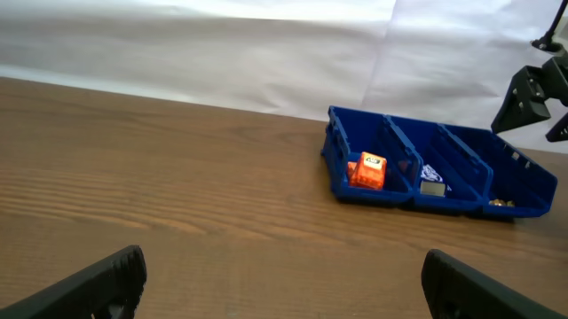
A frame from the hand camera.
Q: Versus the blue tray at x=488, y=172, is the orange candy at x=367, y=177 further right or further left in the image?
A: left
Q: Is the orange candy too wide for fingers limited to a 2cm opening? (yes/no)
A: yes
